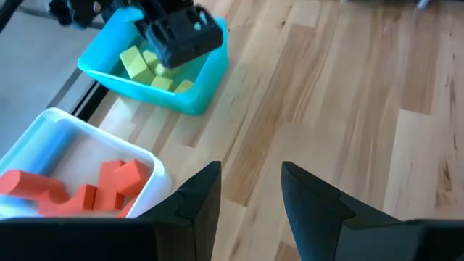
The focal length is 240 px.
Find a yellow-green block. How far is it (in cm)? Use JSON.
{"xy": [164, 83], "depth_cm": 32.3}
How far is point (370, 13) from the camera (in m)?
0.350
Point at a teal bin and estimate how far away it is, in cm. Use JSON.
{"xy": [204, 71], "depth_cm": 28.4}
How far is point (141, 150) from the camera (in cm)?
24.5
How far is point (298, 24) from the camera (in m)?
0.367
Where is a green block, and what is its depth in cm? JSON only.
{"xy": [141, 75], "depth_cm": 34.4}
